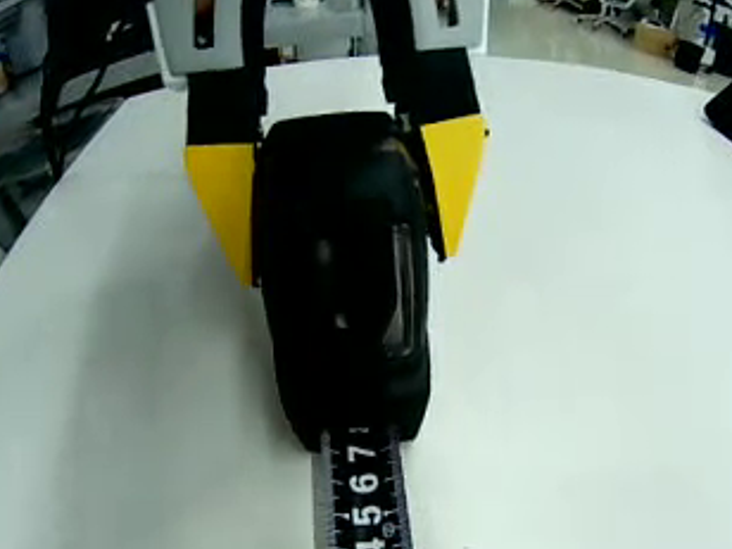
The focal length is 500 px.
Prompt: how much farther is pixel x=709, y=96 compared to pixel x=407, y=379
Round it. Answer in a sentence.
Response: Pixel x=709, y=96 sits 14 inches further back.

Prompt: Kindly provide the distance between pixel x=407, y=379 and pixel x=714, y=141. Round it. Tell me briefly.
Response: Roughly 16 inches.

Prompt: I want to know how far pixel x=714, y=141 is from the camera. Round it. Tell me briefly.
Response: About 14 inches.

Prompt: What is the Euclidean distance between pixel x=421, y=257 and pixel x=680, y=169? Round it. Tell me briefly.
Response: About 11 inches.

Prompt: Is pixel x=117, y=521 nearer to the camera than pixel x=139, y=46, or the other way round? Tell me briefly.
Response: Pixel x=117, y=521.

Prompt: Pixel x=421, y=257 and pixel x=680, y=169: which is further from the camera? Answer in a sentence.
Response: Pixel x=680, y=169 is deeper.

